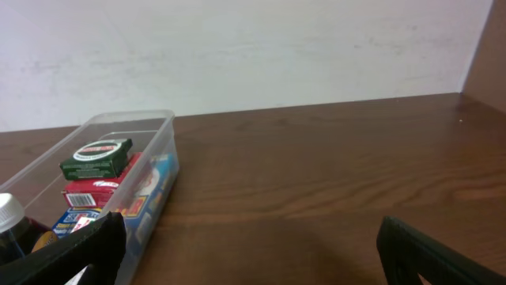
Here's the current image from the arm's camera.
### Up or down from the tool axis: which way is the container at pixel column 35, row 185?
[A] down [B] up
[A]

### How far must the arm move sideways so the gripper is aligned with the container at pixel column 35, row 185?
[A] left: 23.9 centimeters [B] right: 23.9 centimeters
[A]

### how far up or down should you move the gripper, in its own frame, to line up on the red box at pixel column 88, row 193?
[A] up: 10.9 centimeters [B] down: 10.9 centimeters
[B]

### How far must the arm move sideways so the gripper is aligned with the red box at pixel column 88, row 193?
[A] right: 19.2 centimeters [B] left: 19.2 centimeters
[B]

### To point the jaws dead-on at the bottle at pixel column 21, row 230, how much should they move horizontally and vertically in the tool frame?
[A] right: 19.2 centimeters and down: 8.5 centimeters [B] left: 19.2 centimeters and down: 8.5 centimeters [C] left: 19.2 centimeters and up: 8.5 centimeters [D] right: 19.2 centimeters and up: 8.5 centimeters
[B]

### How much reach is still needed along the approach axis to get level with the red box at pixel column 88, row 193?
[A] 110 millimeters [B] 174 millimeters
[B]

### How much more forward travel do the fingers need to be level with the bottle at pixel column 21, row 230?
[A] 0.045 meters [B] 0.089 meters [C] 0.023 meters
[B]

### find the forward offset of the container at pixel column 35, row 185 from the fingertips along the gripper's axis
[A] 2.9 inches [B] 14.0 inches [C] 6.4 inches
[C]

